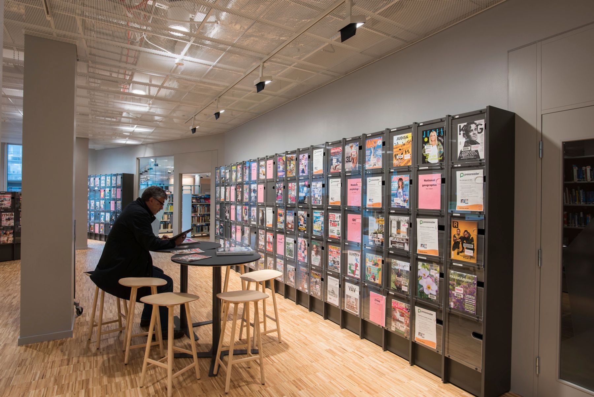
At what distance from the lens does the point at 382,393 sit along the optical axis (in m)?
3.22

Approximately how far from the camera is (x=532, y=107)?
321 centimetres

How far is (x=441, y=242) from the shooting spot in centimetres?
350

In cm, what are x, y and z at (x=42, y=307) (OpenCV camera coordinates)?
(-308, 132, 420)

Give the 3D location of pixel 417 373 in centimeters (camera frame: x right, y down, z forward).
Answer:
(126, 182, 361)

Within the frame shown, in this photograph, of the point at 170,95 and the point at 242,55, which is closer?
the point at 242,55

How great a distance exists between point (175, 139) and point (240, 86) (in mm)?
6554

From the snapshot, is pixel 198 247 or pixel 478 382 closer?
pixel 478 382

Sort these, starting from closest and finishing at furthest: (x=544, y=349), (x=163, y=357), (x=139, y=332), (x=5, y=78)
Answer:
1. (x=544, y=349)
2. (x=163, y=357)
3. (x=139, y=332)
4. (x=5, y=78)

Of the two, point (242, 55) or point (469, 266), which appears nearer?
point (469, 266)

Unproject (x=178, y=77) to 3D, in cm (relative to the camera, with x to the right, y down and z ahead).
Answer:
(-197, -201, 577)

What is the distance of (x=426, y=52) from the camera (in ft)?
13.7

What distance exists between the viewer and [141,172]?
13.5m

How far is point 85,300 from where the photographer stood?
5.83 m

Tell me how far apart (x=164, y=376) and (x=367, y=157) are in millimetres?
3318

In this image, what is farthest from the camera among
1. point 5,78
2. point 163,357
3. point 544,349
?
point 5,78

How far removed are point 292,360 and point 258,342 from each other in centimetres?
78

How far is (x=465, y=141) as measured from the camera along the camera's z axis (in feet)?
10.9

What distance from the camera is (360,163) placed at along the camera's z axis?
14.8ft

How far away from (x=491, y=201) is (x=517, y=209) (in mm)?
387

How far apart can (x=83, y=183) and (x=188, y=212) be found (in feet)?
13.0

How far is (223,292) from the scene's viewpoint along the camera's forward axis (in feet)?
11.2

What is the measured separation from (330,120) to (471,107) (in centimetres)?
245
